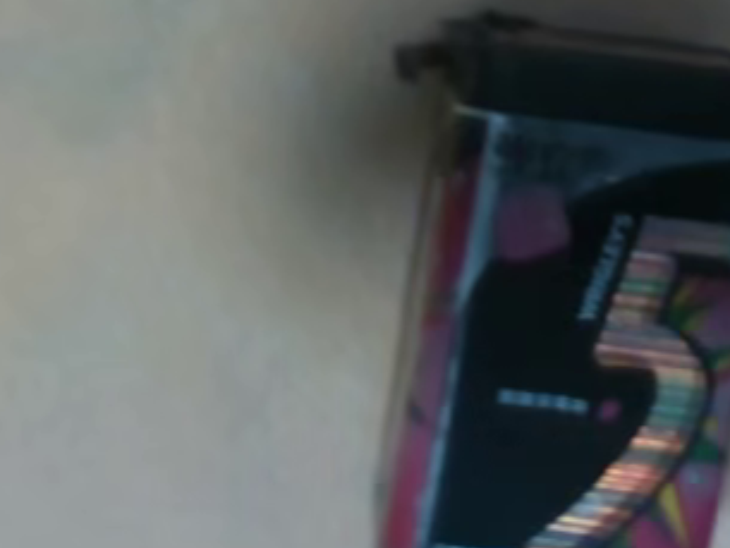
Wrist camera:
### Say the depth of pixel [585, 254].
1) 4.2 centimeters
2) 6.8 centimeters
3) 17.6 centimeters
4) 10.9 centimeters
3

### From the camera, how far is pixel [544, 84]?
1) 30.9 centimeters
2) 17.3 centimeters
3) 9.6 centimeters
2

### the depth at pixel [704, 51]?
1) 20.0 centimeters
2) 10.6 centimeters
1

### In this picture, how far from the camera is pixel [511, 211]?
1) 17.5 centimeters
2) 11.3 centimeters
1

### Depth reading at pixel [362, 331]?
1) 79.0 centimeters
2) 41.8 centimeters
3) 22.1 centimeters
3

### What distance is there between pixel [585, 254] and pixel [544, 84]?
2.1 centimeters

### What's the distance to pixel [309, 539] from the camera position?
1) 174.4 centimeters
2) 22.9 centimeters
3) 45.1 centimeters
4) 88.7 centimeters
2

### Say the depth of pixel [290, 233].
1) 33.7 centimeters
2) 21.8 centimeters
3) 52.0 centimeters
2

